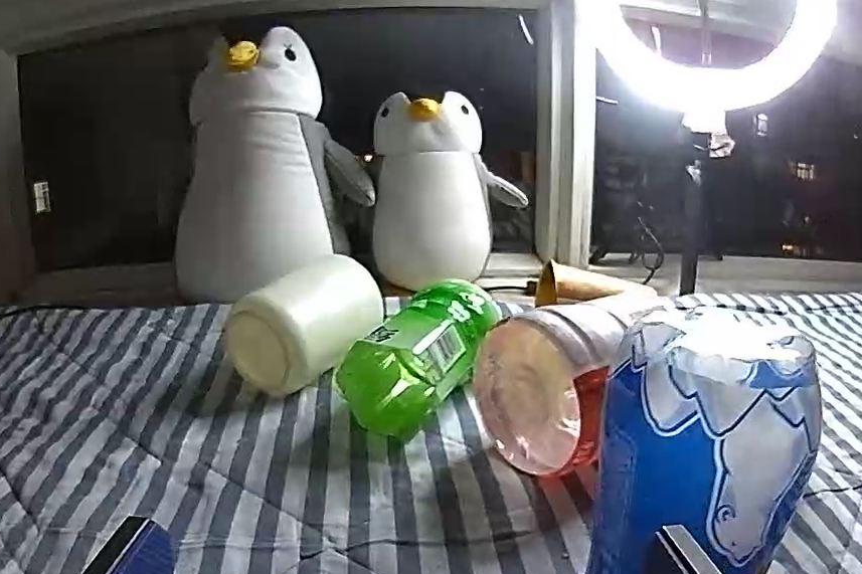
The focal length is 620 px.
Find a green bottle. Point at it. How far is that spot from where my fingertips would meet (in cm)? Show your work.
Where the fingertips would meet: at (404, 509), depth ~ 13.1 cm
Green bottle: at (419, 357), depth ~ 33.6 cm
Forward = object depth - fingertip depth = 33.6 - 13.1 = 20.5 cm
Right of the fingertips ~ 0.8 cm
Down from the fingertips ~ -3.0 cm
Distance = sqrt(forward**2 + right**2 + down**2) = sqrt(20.5**2 + 0.8**2 + (-3.0)**2) = 20.7 cm
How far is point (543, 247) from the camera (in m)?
0.707
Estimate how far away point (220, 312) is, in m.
0.541
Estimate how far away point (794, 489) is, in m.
0.136
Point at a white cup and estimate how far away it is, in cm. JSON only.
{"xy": [309, 337], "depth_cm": 39.1}
